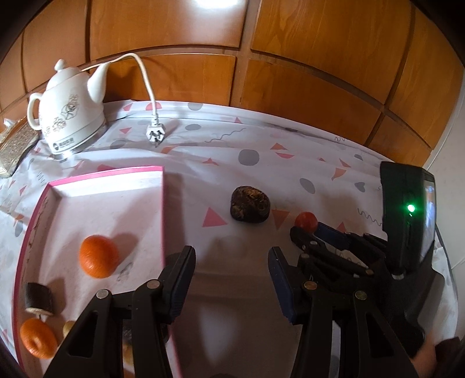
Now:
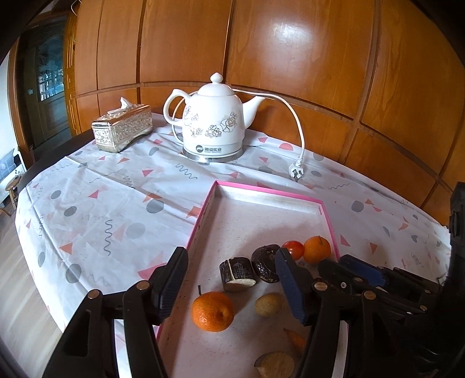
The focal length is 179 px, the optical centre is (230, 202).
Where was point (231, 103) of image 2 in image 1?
[71, 85]
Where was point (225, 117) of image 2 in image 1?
[65, 103]
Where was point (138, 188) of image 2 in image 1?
[12, 212]
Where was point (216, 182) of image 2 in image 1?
[48, 184]
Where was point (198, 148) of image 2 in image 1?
[55, 147]
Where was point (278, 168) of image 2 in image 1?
[139, 136]
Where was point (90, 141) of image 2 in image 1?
out of view
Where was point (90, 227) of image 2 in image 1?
out of view
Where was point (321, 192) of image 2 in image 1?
[184, 151]
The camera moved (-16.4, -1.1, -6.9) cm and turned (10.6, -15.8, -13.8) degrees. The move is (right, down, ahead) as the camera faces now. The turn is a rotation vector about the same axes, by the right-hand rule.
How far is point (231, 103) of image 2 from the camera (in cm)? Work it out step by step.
Same point in image 1: (71, 85)
Lens distortion: too large to triangulate
Depth by eye ≈ 32.6 cm
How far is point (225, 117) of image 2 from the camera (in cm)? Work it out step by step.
Same point in image 1: (65, 103)
Lens distortion: too large to triangulate
Depth by eye ≈ 32.9 cm
